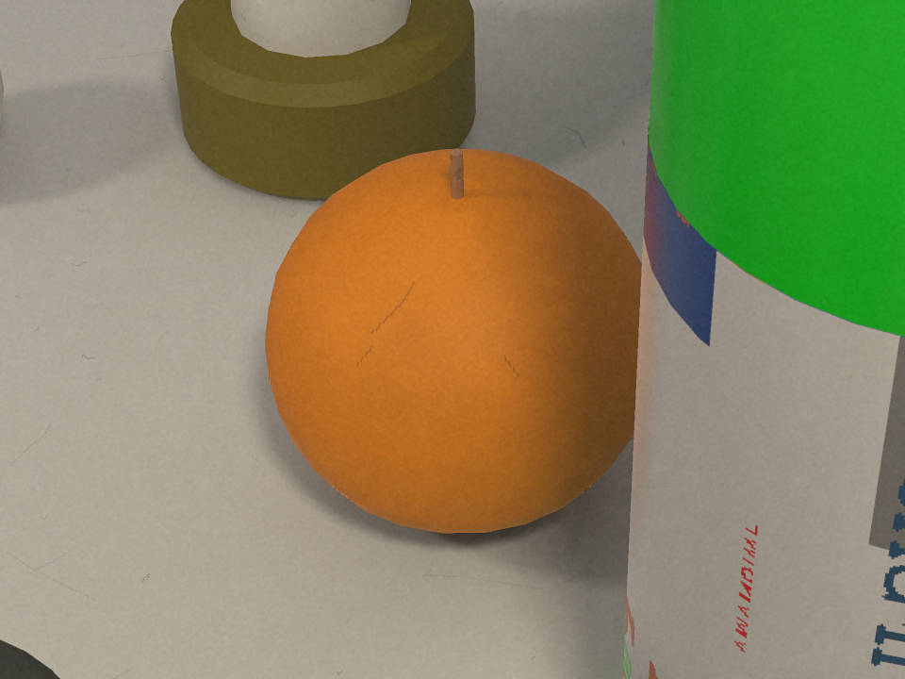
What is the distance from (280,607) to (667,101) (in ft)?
0.635

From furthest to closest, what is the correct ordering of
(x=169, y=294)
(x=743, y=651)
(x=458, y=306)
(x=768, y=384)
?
(x=169, y=294) > (x=458, y=306) > (x=743, y=651) > (x=768, y=384)

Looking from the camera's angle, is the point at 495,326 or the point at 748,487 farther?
the point at 495,326

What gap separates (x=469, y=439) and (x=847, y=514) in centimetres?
13.6

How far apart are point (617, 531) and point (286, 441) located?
0.077 meters

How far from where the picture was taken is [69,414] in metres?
0.471

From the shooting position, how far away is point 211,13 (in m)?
0.534

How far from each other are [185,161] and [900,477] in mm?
317

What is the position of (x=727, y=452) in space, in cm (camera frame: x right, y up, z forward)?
(3.6, -1.5, 27.6)

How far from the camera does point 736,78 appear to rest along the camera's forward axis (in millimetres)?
242

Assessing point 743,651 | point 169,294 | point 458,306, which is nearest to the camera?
point 743,651

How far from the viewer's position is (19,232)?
1.716ft

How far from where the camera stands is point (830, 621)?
28.1 centimetres

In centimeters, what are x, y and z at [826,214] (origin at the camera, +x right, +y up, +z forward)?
(4.3, 1.4, 24.2)

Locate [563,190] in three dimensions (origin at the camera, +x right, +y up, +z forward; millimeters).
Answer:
(22, 30, 416)

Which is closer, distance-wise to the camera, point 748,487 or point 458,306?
point 748,487

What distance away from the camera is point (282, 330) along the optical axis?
0.411 metres

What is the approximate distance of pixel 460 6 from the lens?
0.535 metres

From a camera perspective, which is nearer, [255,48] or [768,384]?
[768,384]

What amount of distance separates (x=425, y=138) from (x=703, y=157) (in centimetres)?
27.4

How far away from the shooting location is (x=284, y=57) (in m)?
0.517

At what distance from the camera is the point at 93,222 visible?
0.526m

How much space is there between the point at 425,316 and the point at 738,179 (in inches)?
5.82
